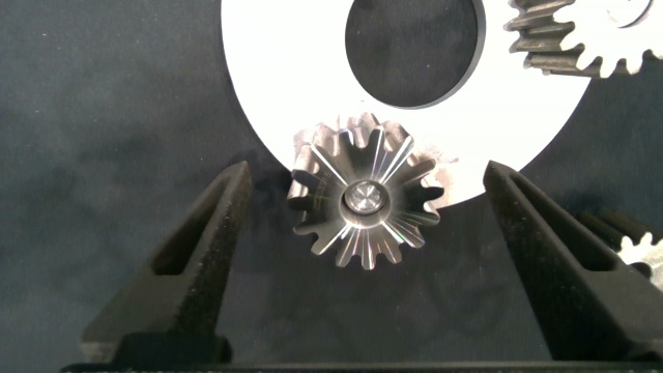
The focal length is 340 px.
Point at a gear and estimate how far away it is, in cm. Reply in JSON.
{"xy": [359, 195], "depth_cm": 11.2}
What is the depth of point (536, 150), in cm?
13.5
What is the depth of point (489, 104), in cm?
12.8
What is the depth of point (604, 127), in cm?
13.9
